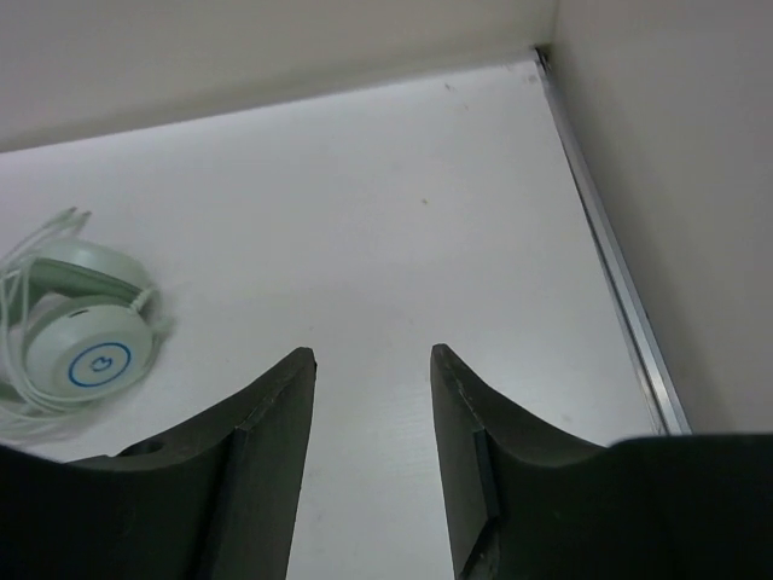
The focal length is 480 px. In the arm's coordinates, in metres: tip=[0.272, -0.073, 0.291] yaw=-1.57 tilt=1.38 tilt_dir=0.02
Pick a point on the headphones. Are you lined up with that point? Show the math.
Headphones: pixel (94, 343)
Where the gripper would land if it went straight down: (433, 479)
Error right in the picture ≈ -0.279 m
Error up in the picture ≈ 0.106 m
Picture right, in the arm's axes = (cos(yaw), sin(yaw)) = (cos(-1.57), sin(-1.57)) = (0.001, -1.000)
Picture up, in the arm's axes = (-sin(yaw), cos(yaw)) = (1.000, 0.001)
Move = error right × picture right + error up × picture up = -0.279 × (0.001, -1.000) + 0.106 × (1.000, 0.001) = (0.106, 0.279) m
Target = tip + move = (0.272, -0.073) + (0.106, 0.279) = (0.378, 0.206) m
Distance to move = √(0.106² + 0.279²) = 0.298 m
Lined up (within 0.02 m)? 0.298 ≥ 0.02, so no
